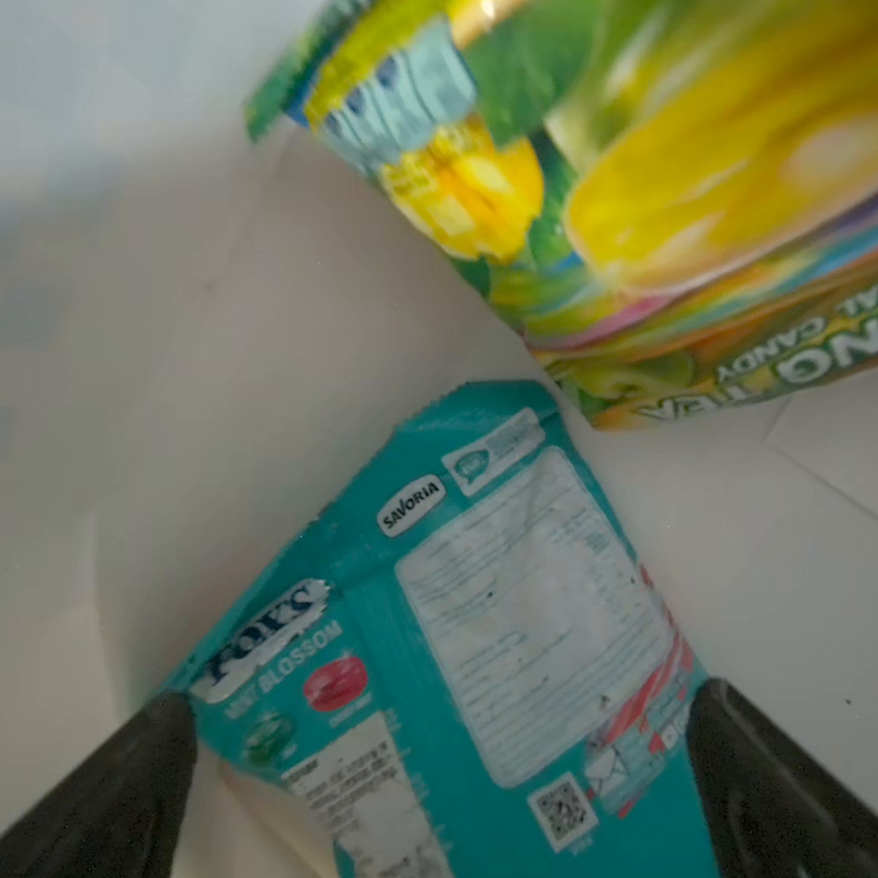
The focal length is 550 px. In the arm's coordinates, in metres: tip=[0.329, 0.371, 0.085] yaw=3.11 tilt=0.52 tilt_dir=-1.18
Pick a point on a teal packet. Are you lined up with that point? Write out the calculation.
Teal packet: at (449, 671)
Where the gripper would land: (488, 617)
Gap right in the image ≈ -0.010 m
Gap up in the image ≈ -0.012 m
Image right, in the arm's axes = (cos(yaw), sin(yaw)) = (cos(3.11), sin(3.11)) = (-1.000, 0.032)
Image up, in the arm's axes = (-sin(yaw), cos(yaw)) = (-0.032, -1.000)
Move = gap right × image right + gap up × image up = -0.010 × (-1.000, 0.032) + (-0.012) × (-0.032, -1.000) = (0.010, 0.012) m
New position = tip + move = (0.329, 0.371) + (0.010, 0.012) = (0.339, 0.383) m
Distance to move = √(0.010² + 0.012²) = 0.016 m
Lined up (within 0.02 m)? 0.016 < 0.02, so yes
